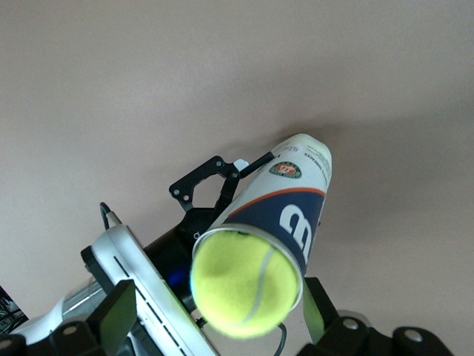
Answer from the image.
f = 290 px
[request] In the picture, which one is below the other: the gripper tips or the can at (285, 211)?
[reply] the gripper tips
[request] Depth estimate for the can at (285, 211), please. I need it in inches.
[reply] 7.8 in
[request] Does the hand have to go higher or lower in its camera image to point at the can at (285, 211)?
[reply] up
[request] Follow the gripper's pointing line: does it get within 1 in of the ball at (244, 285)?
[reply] yep
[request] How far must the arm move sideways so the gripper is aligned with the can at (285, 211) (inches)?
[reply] right 1.7 in
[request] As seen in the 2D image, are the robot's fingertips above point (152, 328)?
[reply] yep
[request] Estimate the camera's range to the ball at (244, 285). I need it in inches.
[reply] 6.5 in
